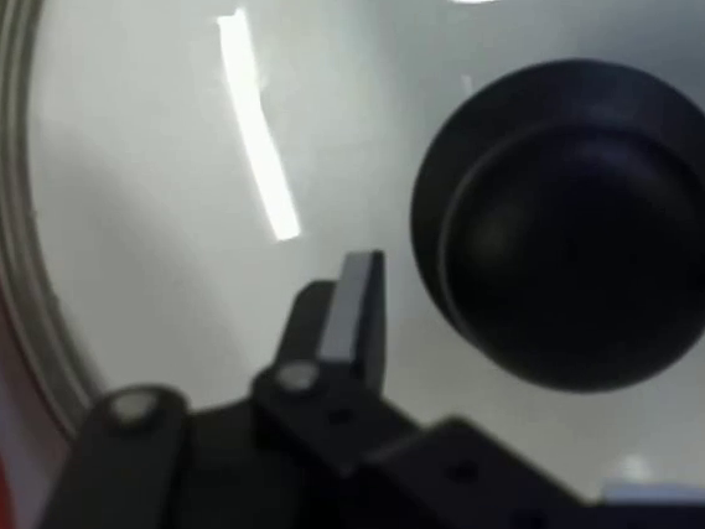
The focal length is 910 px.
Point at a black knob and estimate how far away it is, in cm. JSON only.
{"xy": [576, 185], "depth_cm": 14.5}
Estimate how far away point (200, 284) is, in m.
0.209
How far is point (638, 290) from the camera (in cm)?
14.7
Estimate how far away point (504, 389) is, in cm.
21.2
